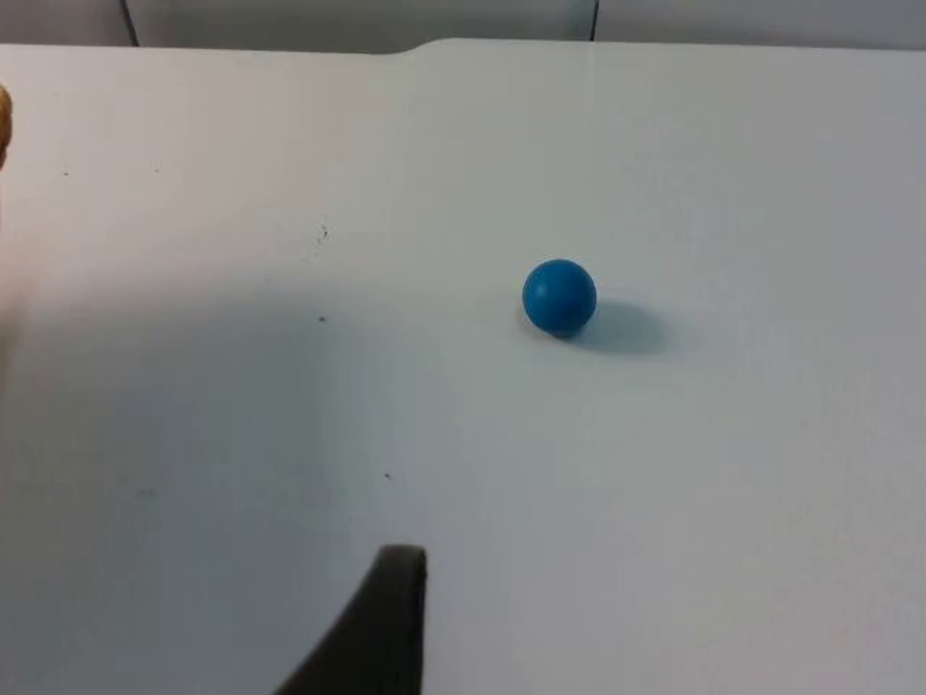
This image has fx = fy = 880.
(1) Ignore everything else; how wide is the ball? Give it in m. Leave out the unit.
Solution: 0.04
